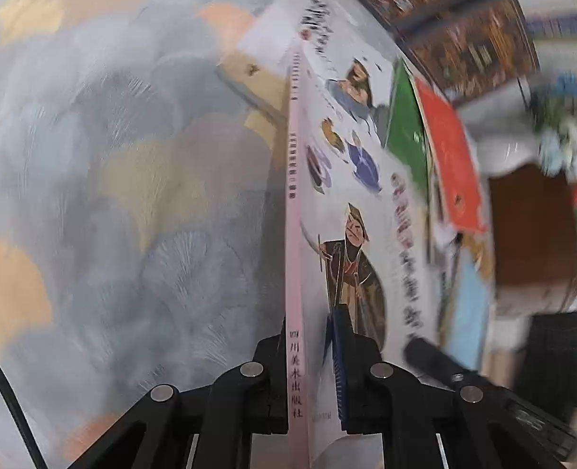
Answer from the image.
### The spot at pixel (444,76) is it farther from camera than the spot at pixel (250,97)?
yes

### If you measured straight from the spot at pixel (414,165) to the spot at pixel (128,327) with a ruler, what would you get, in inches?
approximately 11.9 in

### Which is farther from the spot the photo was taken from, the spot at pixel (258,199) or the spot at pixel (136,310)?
the spot at pixel (258,199)

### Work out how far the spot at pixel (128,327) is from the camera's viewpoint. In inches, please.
approximately 4.3 in

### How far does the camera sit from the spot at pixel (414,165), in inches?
approximately 11.6 in

